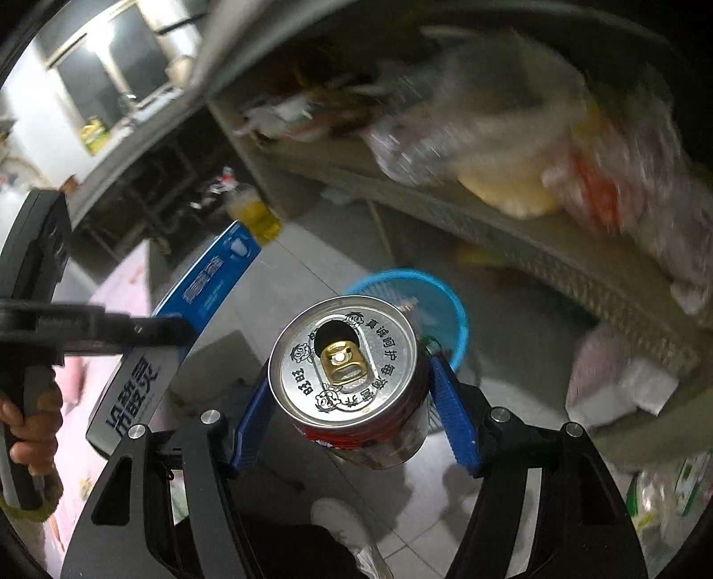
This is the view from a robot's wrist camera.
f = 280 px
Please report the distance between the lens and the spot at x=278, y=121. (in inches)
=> around 30 inches
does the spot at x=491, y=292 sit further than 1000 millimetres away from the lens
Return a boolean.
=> false
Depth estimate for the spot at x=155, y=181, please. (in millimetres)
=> around 1096 millimetres
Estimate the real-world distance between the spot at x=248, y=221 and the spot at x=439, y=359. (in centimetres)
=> around 112 centimetres
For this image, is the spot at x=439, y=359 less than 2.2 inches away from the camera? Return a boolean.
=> false
